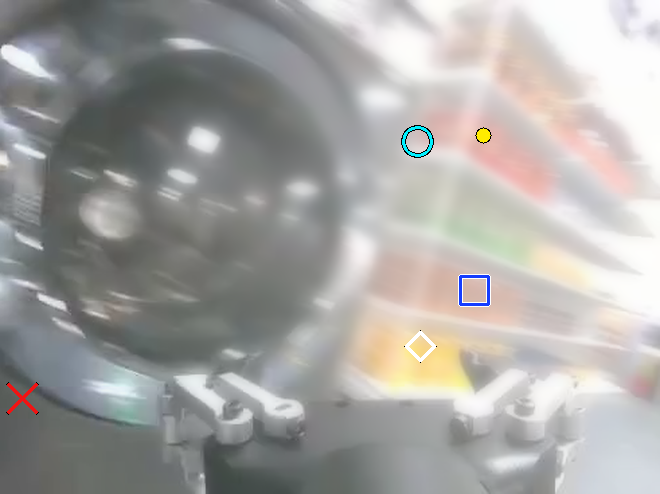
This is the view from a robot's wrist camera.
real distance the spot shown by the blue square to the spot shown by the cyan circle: 0.73 m
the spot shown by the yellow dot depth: 1.83 m
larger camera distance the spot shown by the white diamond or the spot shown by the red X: the spot shown by the white diamond
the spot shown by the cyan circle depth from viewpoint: 1.81 m
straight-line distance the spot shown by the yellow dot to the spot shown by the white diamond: 0.92 m
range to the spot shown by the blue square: 2.01 m
